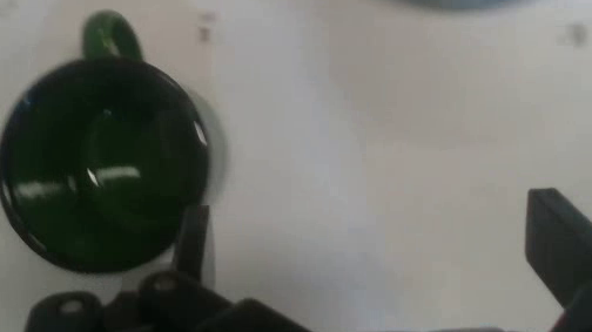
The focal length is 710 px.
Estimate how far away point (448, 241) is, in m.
0.34
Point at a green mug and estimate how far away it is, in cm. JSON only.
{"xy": [103, 164], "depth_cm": 36.3}
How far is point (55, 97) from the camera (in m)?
0.31
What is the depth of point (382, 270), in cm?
34.4
